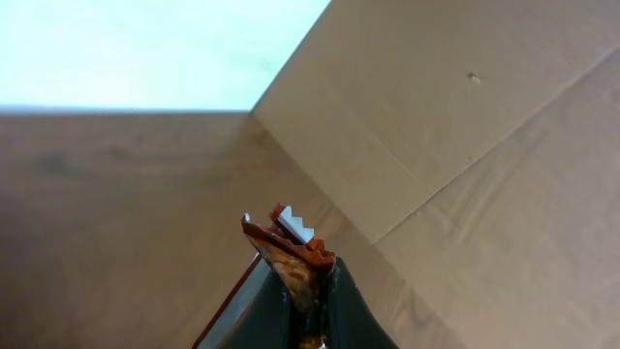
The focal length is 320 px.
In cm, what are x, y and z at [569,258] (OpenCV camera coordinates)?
(45.6, 14.8, 54.2)

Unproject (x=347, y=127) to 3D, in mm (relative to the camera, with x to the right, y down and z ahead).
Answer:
(84, -96, 662)

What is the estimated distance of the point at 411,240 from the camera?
0.652m

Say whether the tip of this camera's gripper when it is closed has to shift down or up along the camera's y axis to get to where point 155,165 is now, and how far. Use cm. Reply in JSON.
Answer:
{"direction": "up", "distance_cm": 4.6}

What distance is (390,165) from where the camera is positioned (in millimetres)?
639

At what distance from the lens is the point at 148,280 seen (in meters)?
0.312

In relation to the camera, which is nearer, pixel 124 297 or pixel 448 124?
pixel 124 297

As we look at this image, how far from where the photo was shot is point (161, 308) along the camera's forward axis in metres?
0.299

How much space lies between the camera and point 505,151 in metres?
0.550

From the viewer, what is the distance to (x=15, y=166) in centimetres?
30.9

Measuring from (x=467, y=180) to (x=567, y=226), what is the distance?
0.570ft

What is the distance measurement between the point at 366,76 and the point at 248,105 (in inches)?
11.23

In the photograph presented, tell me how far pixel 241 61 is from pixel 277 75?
13.8 centimetres

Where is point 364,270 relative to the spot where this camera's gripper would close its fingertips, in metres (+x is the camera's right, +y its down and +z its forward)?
(0.108, 0.149, 0.495)

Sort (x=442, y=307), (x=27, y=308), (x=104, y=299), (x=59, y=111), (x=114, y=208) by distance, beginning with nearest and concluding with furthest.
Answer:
(x=27, y=308)
(x=104, y=299)
(x=114, y=208)
(x=59, y=111)
(x=442, y=307)

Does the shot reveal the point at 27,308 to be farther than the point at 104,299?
No

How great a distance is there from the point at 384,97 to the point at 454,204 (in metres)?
0.248

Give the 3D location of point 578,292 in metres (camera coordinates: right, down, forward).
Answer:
(0.476, 0.208, 0.545)

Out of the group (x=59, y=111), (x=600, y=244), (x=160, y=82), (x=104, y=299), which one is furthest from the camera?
(x=600, y=244)

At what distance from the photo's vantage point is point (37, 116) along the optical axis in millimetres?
367

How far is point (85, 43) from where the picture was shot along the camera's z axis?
1.149 feet

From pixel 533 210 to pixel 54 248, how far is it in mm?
682

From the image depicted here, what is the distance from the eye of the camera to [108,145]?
0.407 m

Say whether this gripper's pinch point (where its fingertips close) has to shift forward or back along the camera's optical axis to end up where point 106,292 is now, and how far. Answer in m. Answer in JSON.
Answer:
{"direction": "forward", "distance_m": 0.184}

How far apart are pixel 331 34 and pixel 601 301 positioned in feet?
2.237

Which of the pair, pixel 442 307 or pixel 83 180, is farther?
pixel 442 307

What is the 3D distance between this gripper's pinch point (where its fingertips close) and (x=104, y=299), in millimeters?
263
